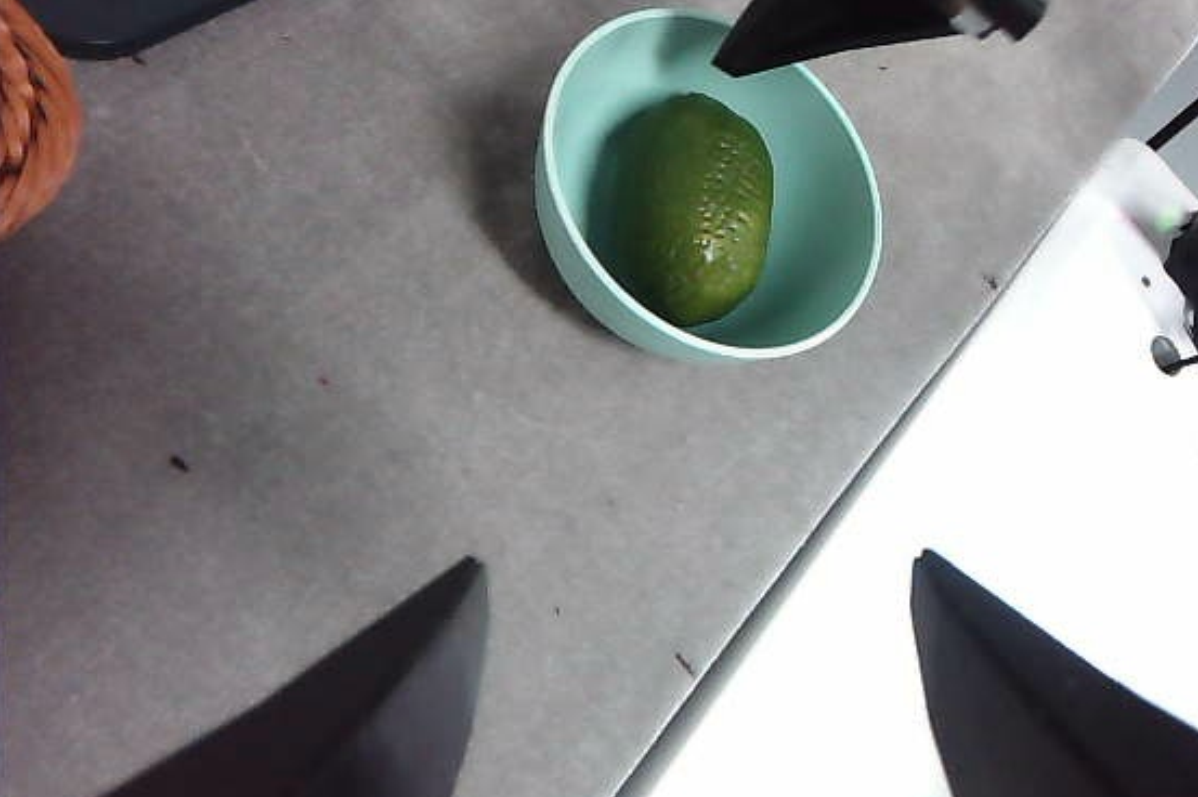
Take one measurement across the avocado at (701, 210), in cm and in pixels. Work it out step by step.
True size ≈ 5.2 cm
Edges: (614, 210), (770, 210)
Apparent size = 770 − 614 = 156 px
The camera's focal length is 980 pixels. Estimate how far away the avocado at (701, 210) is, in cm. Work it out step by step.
Depth = focal length × true size / apparent size = 980 × 5.2 / 156 = 32.7 cm
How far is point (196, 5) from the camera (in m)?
0.301
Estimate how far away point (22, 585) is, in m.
0.242
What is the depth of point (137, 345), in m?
0.270
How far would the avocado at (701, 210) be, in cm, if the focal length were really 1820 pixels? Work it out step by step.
Depth = focal length × true size / apparent size = 1820 × 5.2 / 156 = 60.7 cm
